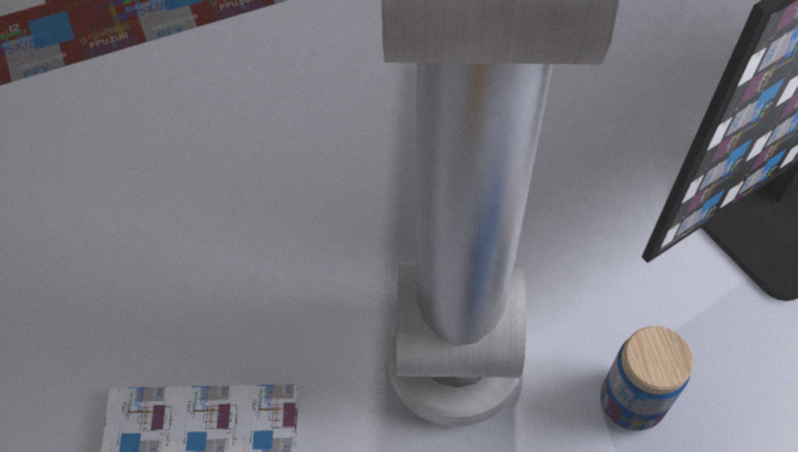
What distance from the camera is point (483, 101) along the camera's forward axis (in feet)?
1.630

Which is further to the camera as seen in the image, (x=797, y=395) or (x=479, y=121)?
(x=797, y=395)

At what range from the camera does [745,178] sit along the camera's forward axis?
0.795 metres

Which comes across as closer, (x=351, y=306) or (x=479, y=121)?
(x=479, y=121)

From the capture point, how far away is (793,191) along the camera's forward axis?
0.992 metres

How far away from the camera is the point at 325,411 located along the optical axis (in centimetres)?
88.9

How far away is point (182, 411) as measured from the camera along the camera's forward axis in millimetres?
875

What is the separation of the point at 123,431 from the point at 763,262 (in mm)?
653

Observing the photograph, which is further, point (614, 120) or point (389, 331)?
point (614, 120)

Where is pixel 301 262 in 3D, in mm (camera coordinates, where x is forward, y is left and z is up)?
(970, 102, -38)

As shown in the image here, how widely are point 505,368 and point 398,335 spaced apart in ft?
0.319

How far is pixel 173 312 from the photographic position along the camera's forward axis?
94.4 centimetres

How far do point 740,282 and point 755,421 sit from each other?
0.147m

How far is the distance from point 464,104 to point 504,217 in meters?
0.127

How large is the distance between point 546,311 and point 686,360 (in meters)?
0.177

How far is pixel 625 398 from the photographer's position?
2.694 ft

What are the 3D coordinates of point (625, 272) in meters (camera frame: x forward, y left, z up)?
(0.959, -0.233, -0.048)

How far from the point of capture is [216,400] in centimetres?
88.0

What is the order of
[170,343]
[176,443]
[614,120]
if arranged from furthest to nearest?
[614,120] > [170,343] > [176,443]

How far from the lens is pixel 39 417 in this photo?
890 millimetres

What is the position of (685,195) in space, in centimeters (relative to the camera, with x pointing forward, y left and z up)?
(72.6, -22.4, 2.4)

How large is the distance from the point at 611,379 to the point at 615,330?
98 mm

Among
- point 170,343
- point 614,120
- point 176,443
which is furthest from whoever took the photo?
point 614,120
